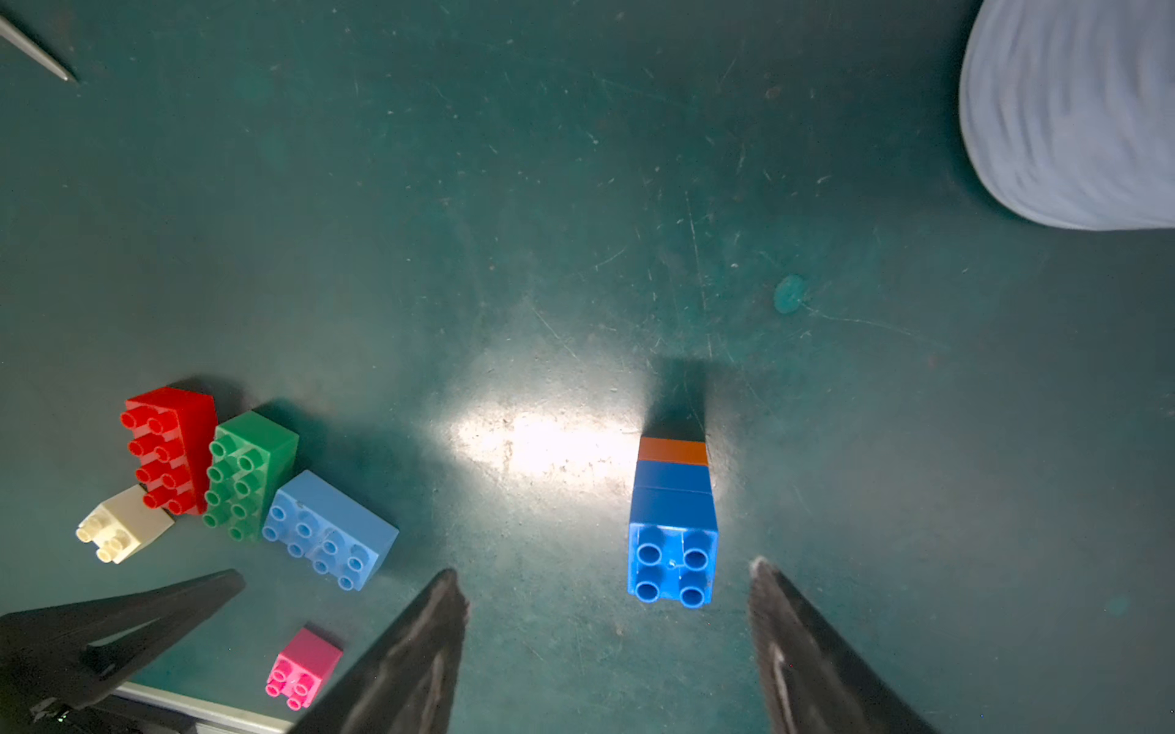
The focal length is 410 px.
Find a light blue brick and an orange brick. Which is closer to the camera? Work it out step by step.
Light blue brick: pixel (328, 531), depth ≈ 22.9 cm
Orange brick: pixel (658, 449), depth ≈ 19.3 cm
Compare the depths: 19.3 < 22.9
Answer: orange brick
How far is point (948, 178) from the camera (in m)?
0.156
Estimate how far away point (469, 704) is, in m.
0.282
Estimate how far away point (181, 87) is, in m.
0.197
